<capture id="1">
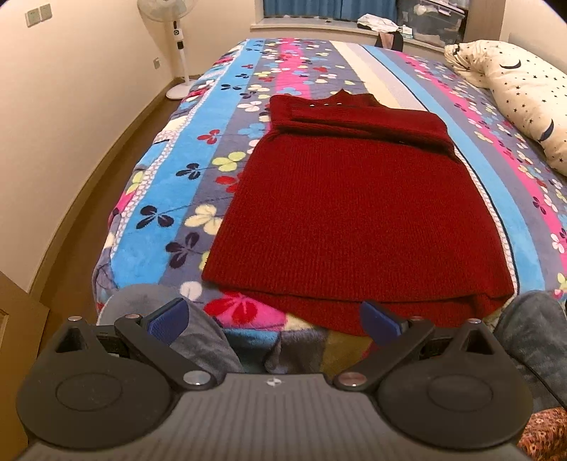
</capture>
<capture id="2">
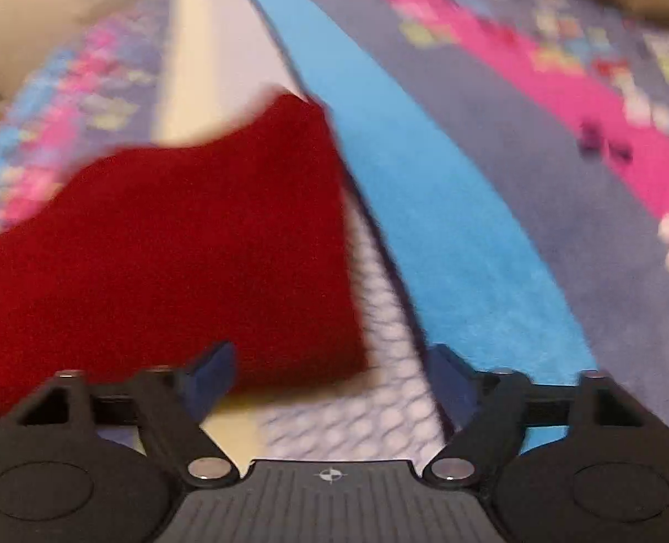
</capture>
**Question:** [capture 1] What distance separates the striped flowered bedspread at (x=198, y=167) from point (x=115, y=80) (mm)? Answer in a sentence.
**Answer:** That's roughly 1414 millimetres.

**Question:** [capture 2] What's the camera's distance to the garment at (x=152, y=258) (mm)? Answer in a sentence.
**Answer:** It's roughly 282 millimetres from the lens.

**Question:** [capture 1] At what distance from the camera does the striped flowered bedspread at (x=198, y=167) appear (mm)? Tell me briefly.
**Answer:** Looks like 497 millimetres.

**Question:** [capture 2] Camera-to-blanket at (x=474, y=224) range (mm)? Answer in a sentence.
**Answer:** The camera is 291 millimetres from the blanket at (x=474, y=224).

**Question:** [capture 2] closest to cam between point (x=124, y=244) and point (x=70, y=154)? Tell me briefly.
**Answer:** Point (x=124, y=244), by the look of it.

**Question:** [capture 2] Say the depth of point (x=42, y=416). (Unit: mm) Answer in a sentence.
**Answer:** Point (x=42, y=416) sits about 71 millimetres away.

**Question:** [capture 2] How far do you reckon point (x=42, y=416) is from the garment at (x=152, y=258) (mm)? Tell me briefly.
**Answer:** ~225 millimetres

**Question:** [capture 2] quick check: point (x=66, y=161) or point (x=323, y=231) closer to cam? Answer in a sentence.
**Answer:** I'd say point (x=323, y=231).

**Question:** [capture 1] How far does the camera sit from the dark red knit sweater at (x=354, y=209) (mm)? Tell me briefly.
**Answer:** Maybe 413 millimetres.

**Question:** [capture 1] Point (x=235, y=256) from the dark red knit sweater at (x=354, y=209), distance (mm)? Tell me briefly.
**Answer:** Just about 204 millimetres.

